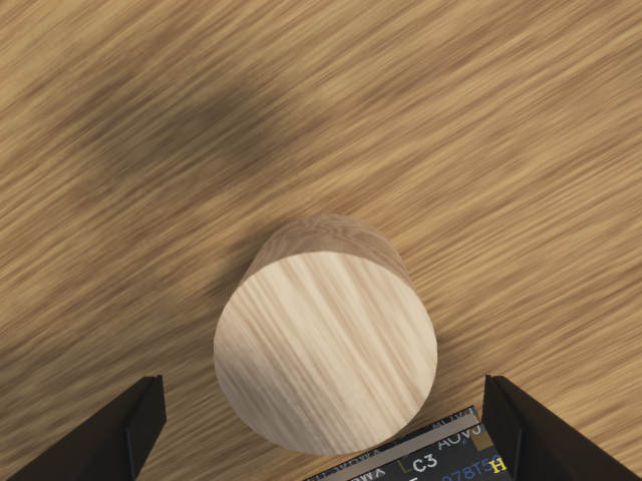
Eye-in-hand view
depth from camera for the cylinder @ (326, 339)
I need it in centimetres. 11.5 cm
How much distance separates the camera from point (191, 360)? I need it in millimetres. 172 mm
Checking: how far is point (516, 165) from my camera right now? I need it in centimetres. 15.1 cm
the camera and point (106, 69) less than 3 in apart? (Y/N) N
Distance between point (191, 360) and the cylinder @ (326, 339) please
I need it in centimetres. 7.8 cm
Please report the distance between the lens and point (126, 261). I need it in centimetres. 16.3 cm
